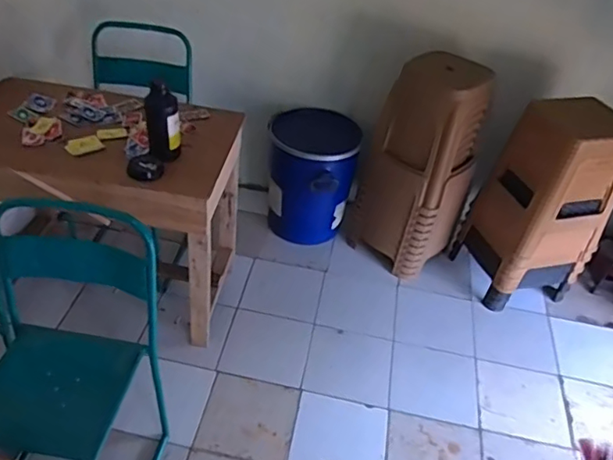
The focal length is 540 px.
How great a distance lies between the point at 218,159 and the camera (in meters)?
1.55

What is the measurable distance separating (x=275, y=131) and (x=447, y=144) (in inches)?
26.25

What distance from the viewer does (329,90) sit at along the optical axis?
2.26 metres

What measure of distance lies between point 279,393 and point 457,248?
989 mm

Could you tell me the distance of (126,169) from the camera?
1498 millimetres

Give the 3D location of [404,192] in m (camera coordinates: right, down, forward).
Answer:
(0.352, -0.129, 2.059)

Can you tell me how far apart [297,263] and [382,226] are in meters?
0.37

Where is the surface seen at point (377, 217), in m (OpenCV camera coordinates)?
(0.273, -0.041, 2.190)

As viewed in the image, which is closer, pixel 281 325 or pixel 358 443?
pixel 358 443

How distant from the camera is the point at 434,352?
1.95m

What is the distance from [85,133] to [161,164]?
28.5 centimetres

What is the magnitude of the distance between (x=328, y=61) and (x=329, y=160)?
1.358 feet

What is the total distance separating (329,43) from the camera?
7.199 feet

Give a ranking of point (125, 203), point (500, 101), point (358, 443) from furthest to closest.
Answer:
point (500, 101), point (358, 443), point (125, 203)

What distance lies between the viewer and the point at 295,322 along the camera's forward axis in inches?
79.72

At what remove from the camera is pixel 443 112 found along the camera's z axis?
189.1 centimetres

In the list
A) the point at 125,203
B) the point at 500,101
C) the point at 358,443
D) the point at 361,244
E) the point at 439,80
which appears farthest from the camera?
the point at 361,244

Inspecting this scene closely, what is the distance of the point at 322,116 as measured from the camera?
2260mm

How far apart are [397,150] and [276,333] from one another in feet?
2.60

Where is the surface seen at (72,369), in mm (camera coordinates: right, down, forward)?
(-566, 336, 1245)

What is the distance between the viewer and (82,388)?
1233mm

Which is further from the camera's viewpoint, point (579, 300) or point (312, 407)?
point (579, 300)

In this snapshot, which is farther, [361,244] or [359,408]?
[361,244]
